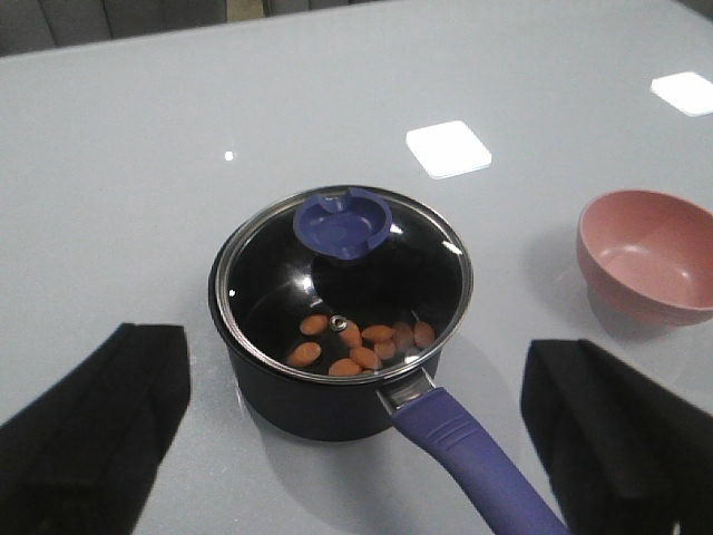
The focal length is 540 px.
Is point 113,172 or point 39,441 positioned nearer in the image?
point 39,441

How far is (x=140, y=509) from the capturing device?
8.3cm

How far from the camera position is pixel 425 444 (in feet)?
0.956

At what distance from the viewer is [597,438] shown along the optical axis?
0.079m

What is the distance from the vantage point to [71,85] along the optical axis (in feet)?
2.172

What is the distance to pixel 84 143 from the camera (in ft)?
1.932

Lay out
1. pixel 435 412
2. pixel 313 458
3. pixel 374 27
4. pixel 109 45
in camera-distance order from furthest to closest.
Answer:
1. pixel 374 27
2. pixel 109 45
3. pixel 313 458
4. pixel 435 412

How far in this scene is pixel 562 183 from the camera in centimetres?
57.5

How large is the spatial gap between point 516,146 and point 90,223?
449 millimetres

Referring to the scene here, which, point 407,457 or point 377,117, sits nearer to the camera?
point 407,457

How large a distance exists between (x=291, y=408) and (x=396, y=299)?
11.6cm

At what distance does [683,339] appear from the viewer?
44.5 cm

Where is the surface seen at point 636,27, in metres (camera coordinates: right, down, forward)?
(0.423, -0.326, 0.835)

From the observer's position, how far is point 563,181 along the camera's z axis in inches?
22.75

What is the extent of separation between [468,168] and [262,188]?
0.220m

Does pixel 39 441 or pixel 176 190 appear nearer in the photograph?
pixel 39 441

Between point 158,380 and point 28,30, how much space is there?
1.139 metres

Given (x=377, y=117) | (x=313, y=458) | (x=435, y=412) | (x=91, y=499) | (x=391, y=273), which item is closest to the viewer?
(x=91, y=499)

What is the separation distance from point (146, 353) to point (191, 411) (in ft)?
1.051

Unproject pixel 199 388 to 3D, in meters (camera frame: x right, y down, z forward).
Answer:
(-0.114, 0.106, 0.399)

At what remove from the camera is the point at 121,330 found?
3.92 inches

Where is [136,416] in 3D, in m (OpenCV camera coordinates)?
(-0.033, 0.026, 0.081)

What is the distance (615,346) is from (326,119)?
38.8 centimetres
